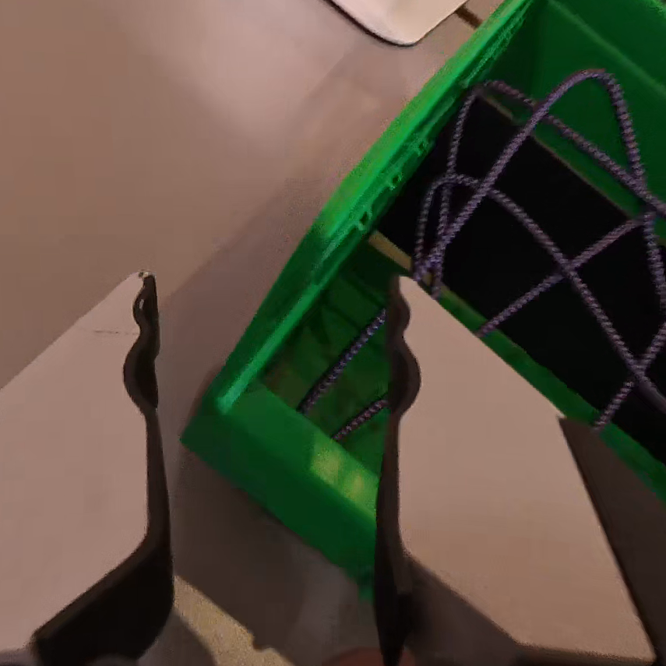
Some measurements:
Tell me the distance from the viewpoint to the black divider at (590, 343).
Roughly 0.263 m.
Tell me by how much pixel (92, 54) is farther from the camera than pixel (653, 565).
It's 0.185 m farther away.
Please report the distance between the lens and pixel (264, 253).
0.250 m from the camera.
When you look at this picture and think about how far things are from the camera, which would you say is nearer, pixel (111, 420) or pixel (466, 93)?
That would be pixel (111, 420).
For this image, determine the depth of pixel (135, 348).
0.103 m or so.
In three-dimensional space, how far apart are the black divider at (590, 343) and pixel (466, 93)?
Close to 0.110 m.
